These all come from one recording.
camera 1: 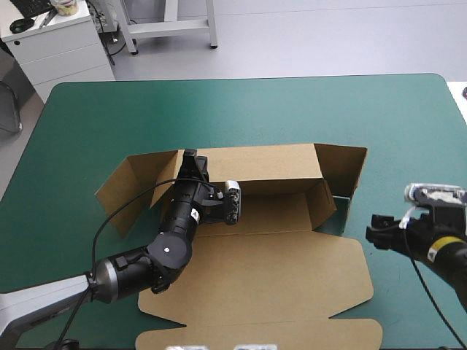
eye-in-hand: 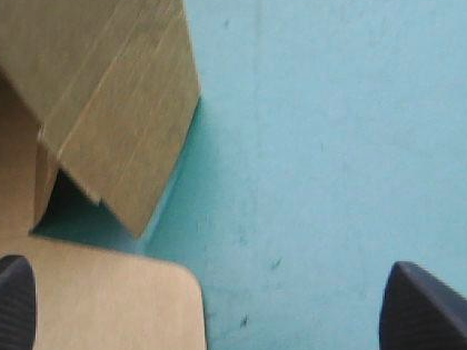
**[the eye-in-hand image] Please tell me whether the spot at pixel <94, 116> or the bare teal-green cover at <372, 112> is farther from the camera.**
the bare teal-green cover at <372, 112>

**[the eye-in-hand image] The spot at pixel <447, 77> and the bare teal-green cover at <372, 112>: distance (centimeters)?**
5.0 centimetres

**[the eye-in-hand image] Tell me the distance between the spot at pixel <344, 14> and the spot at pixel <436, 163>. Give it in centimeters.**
11.2 centimetres

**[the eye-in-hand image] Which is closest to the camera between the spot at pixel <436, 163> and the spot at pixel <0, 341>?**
the spot at pixel <0, 341>

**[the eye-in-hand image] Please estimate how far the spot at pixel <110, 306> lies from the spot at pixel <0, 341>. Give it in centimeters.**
19.5 centimetres

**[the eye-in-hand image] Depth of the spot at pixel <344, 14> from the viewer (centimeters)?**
35.2 centimetres

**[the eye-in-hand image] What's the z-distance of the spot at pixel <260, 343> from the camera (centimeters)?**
28.4 centimetres

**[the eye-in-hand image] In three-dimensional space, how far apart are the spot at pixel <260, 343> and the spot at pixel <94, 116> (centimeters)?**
14.8 centimetres

